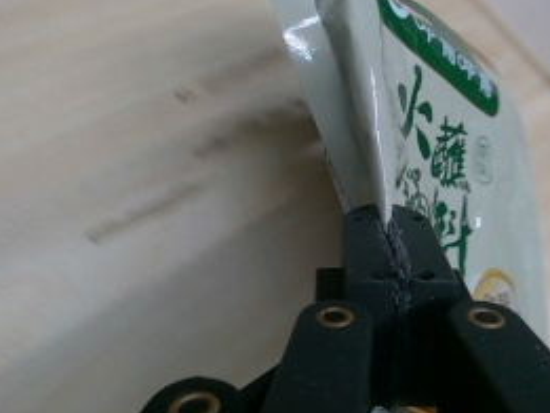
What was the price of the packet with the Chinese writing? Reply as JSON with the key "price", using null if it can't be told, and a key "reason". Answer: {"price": null, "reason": "The photo does not show what the packet cost."}
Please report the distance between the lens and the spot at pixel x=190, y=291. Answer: 15.4 centimeters
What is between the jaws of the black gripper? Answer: The edge of a packet
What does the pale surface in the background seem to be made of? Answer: It seems to be made of light-coloured wood or a wood-look laminate.
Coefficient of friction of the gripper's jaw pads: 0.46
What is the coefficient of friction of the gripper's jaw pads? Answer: The coefficient of friction of the gripper's jaw pads is 0.46.
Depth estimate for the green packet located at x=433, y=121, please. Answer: 13.1 centimeters
